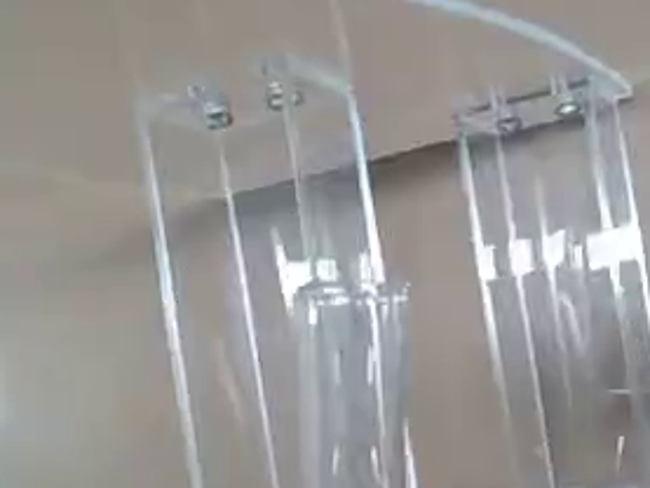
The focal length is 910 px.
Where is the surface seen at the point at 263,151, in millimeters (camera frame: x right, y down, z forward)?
(-22, -33, 344)

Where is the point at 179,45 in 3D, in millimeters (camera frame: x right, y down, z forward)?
(-55, -76, 366)

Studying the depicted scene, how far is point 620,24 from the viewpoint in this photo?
28.4 cm

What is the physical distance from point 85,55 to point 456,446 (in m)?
0.22

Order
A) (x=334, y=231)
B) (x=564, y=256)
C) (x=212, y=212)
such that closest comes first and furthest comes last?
1. (x=564, y=256)
2. (x=334, y=231)
3. (x=212, y=212)

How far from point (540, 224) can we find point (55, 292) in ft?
0.69

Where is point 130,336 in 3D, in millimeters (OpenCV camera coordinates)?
(-77, 38, 372)

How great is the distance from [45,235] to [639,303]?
9.70 inches

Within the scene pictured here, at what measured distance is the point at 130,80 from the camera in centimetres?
37.7

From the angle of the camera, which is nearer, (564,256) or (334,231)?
(564,256)

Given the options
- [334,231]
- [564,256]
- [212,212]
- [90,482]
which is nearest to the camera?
[564,256]

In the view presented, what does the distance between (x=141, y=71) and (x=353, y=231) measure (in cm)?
11.5

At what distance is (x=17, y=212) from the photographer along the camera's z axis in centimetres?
40.4

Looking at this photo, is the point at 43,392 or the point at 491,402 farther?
the point at 43,392

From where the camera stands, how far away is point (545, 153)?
0.962 feet

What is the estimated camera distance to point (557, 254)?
0.952ft

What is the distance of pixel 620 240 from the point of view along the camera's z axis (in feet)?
0.92

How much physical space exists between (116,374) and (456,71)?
18.2 centimetres

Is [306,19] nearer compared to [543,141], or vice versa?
[543,141]

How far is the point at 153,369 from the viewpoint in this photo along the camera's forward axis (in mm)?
366

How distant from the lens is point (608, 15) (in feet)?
0.94

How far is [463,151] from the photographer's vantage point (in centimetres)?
30.5

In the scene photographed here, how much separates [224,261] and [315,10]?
0.10 metres
